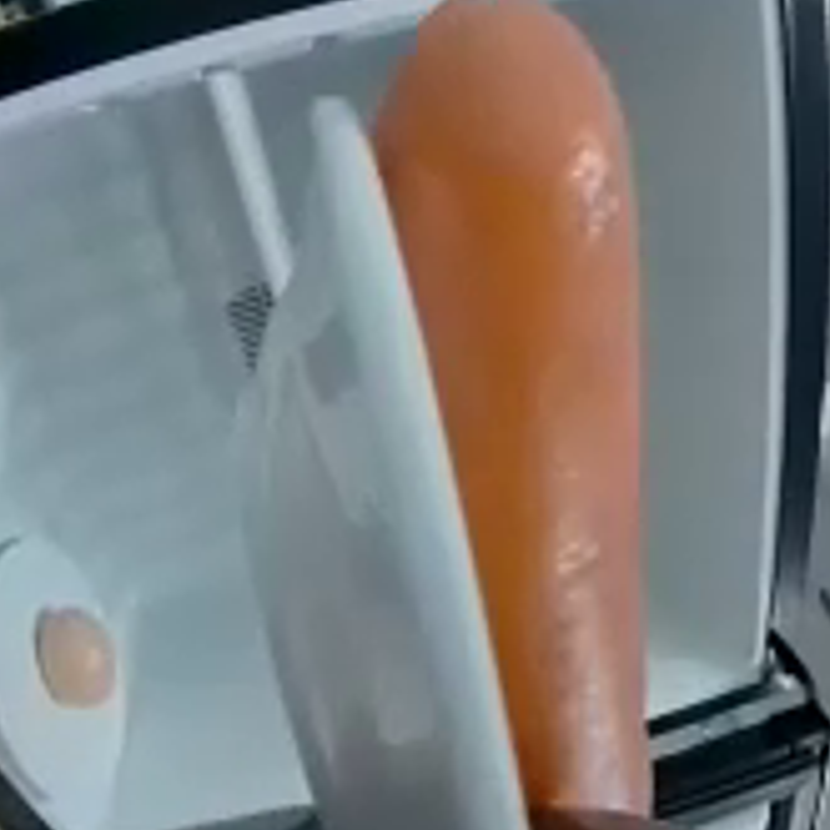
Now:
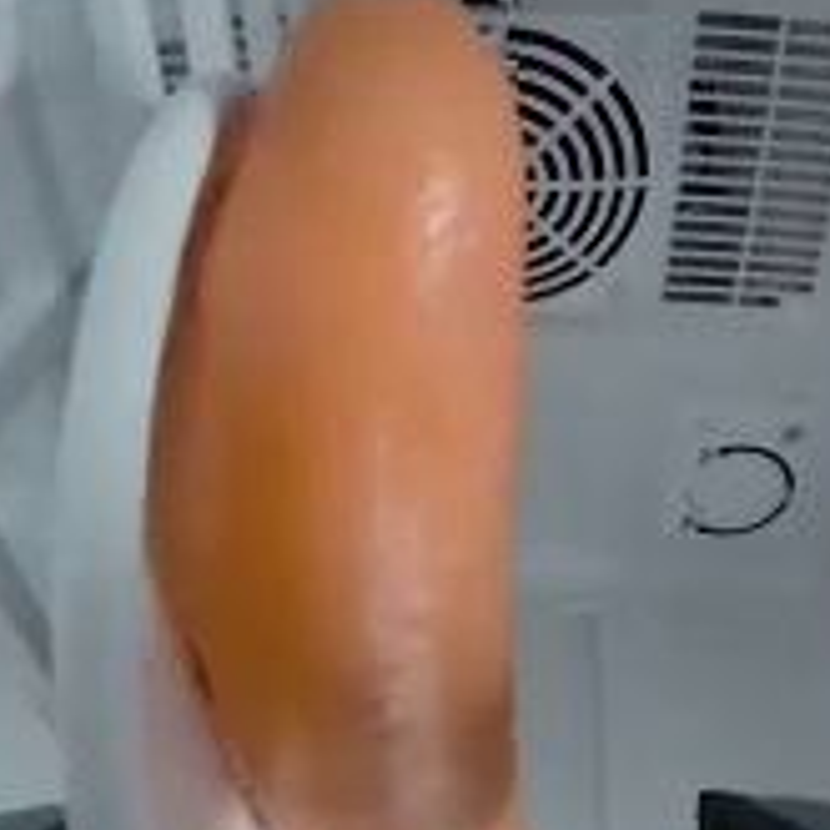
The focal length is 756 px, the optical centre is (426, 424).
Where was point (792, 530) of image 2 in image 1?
hidden
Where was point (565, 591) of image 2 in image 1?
hidden
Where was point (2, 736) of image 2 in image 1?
[206, 684]
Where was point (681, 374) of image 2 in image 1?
hidden
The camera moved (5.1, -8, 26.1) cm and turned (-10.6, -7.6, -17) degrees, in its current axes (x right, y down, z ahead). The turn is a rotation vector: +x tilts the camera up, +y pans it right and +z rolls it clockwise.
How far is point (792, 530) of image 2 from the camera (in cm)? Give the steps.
Same point in image 1: hidden, so can't triangulate
Depth by eye ≈ 28.2 cm
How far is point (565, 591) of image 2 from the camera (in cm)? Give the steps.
Same point in image 1: hidden, so can't triangulate
Depth by eye ≈ 30.3 cm
